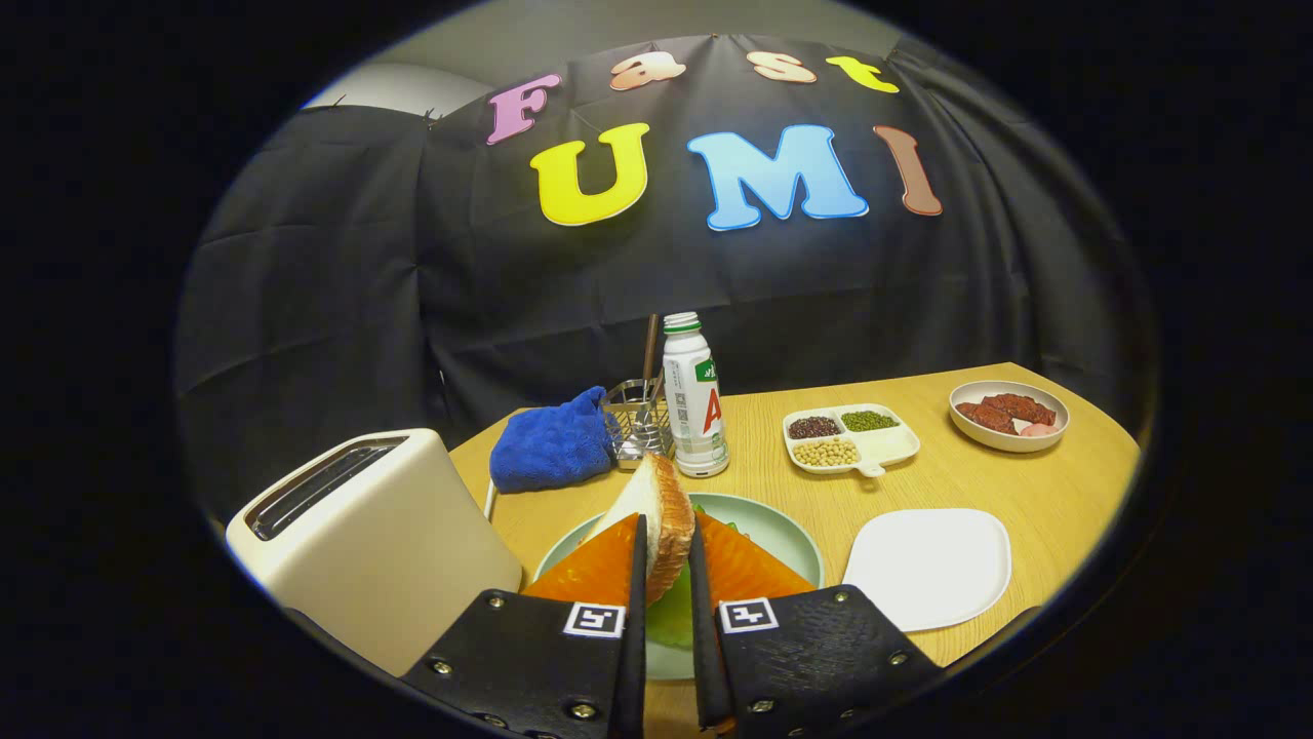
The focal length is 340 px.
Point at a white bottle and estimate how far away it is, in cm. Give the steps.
Location: (690, 365)
Opposite edges: (667, 398), (719, 391)
Apparent span = √((719 - 667)² + (398 - 391)²) = 52 px
True span ≈ 5.5 cm
Distance = focal length × true span / apparent span = 340 × 5.5 / 52 = 36.0 cm
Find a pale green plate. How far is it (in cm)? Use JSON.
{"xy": [772, 530], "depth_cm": 23.8}
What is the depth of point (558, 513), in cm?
33.2
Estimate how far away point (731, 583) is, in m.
0.084
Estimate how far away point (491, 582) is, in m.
0.168
